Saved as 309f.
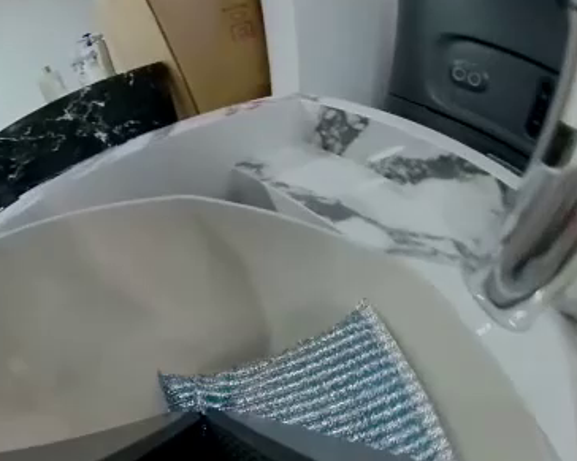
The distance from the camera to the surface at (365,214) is 0.161 m.
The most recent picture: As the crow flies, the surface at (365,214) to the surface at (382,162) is 0.059 m.
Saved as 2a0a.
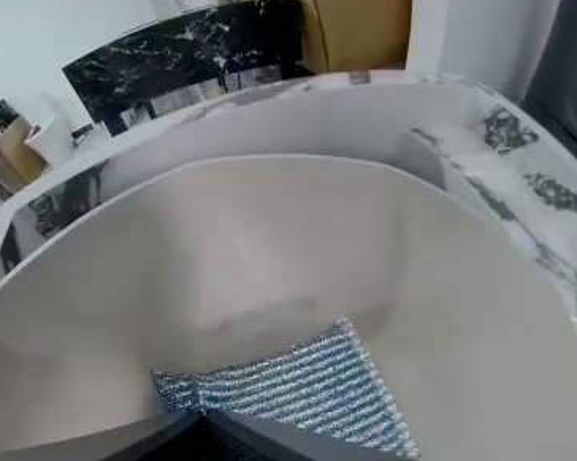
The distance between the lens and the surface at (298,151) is 0.183 m.
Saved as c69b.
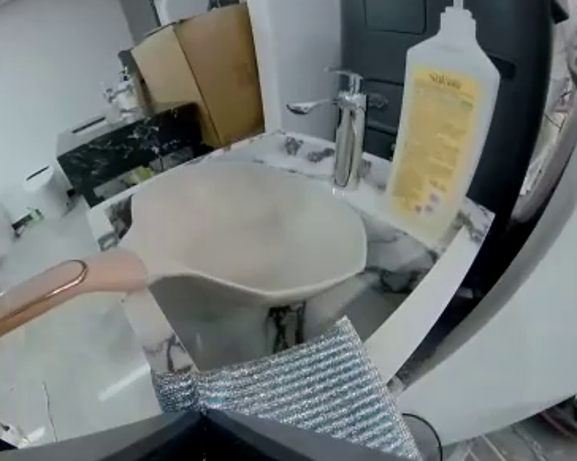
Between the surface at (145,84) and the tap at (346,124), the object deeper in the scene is the surface at (145,84).
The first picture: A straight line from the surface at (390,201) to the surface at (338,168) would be 0.052 m long.
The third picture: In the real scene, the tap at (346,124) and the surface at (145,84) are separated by 1.146 m, point to point.
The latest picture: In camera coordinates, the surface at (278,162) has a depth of 0.523 m.
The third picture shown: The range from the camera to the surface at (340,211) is 0.394 m.
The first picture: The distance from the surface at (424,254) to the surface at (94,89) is 0.623 m.
